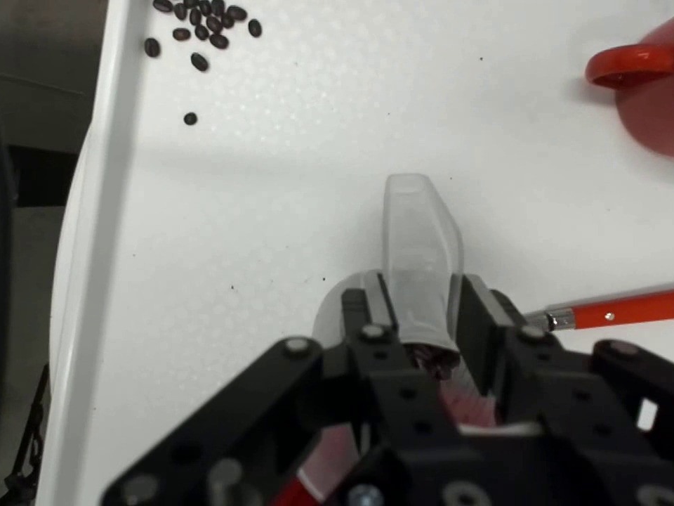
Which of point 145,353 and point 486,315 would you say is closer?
point 486,315

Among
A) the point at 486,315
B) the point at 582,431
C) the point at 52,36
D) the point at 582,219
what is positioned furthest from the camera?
the point at 52,36

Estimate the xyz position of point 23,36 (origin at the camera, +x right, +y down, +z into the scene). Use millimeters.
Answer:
(-664, -458, 1075)

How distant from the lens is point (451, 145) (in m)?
0.32

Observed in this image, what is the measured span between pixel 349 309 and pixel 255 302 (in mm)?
204

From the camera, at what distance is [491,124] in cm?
32.1

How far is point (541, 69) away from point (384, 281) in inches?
8.79

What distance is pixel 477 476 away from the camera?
0.08 meters

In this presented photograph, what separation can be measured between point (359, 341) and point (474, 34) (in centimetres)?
25.7

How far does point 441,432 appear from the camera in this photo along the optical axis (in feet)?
0.29

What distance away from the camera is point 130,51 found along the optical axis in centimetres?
31.7

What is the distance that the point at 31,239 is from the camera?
118.8 cm

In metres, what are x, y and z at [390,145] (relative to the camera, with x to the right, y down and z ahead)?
(0.033, -0.068, 0.325)

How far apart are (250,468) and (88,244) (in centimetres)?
27.4

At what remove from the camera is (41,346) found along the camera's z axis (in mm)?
1218

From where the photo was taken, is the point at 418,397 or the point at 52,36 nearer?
the point at 418,397

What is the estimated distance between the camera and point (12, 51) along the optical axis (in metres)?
1.08
